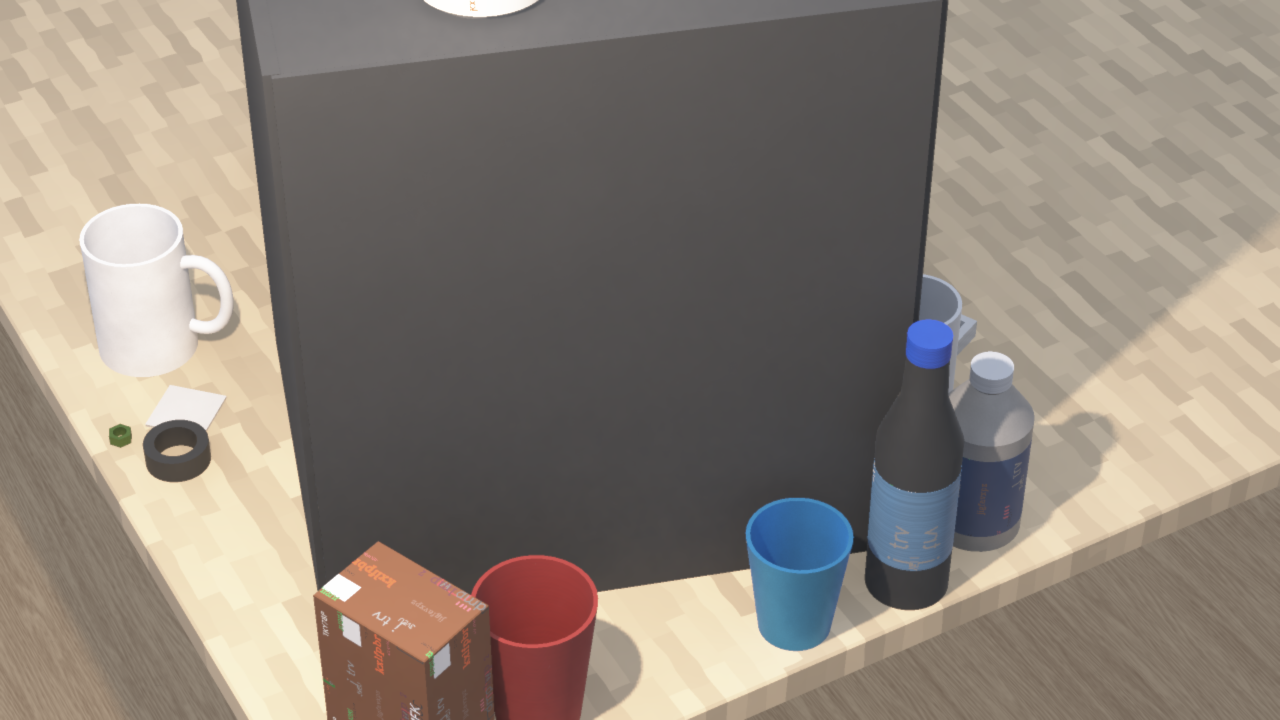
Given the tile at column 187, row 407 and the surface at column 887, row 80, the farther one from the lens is the tile at column 187, row 407.
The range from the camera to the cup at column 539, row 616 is 1.77 m.
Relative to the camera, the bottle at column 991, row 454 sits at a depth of 1.84 m.
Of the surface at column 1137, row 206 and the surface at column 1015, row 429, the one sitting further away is the surface at column 1137, row 206.
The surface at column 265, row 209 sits 1.85 m from the camera.
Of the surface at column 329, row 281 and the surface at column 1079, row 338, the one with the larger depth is the surface at column 1079, row 338.
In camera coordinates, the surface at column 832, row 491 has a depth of 1.86 m.
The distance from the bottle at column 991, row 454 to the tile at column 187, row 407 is 0.62 m.
